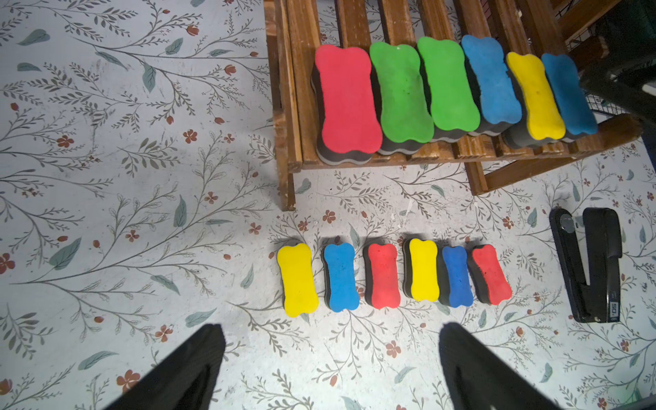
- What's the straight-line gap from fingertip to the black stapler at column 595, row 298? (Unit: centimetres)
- approx. 44.1 cm
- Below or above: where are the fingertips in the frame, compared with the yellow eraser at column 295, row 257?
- below
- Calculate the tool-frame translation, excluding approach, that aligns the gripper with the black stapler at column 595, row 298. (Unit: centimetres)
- right 37.4 cm, down 16.5 cm
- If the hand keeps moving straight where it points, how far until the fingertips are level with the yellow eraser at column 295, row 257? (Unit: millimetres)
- approx. 145 mm
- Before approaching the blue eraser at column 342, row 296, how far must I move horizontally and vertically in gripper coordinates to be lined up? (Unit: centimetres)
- right 1.7 cm, down 11.7 cm
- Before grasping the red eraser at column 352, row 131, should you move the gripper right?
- yep
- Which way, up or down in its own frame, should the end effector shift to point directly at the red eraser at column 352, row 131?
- up
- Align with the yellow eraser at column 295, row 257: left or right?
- left
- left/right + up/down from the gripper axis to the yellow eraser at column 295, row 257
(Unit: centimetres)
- left 3.7 cm, down 7.9 cm
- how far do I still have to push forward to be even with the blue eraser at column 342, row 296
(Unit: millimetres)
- approx. 127 mm
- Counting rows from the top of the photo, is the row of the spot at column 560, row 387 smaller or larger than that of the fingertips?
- larger
